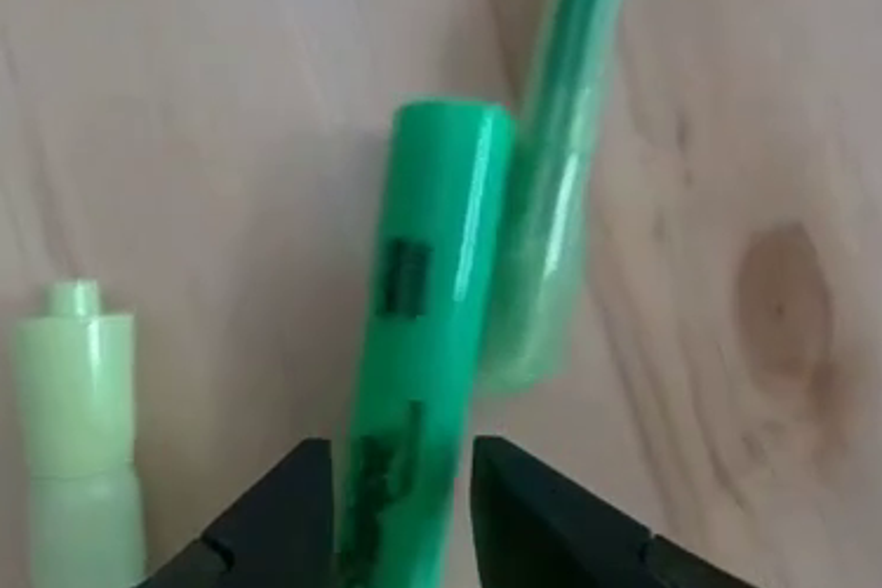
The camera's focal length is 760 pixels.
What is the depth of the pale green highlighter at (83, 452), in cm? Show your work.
Physical size ~ 1.5 cm
Edges: (27, 456), (133, 450)
Apparent size = sqrt((133 - 27)**2 + (456 - 450)**2) = 106 px
Depth = focal length * physical size / apparent size = 760 * 1.5 / 106 = 10.8 cm
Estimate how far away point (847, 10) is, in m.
0.12
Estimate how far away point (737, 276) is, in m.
0.12
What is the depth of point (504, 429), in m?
0.12
